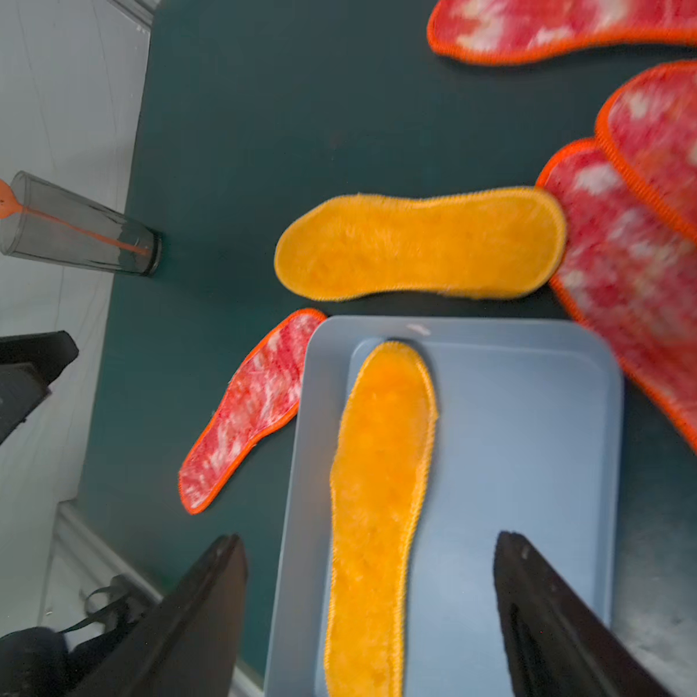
Left of the end effector or right of it, where's the slanted yellow insole at (384, 448)?
=> I'm going with right.
What's the approach-axis offset to the slanted yellow insole at (384, 448) from the fingertips (inches)?
=> Roughly 5.4 inches.
